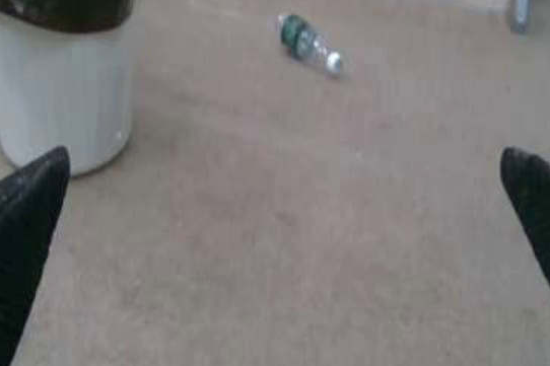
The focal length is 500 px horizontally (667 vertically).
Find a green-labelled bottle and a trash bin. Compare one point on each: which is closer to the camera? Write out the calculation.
Green-labelled bottle: pixel (311, 45), depth ≈ 101.0 cm
Trash bin: pixel (51, 23), depth ≈ 59.1 cm
Comparison: 59.1 < 101.0
Closer: trash bin
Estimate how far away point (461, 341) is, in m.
0.512
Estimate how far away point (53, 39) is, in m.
0.607
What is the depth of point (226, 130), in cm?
80.0
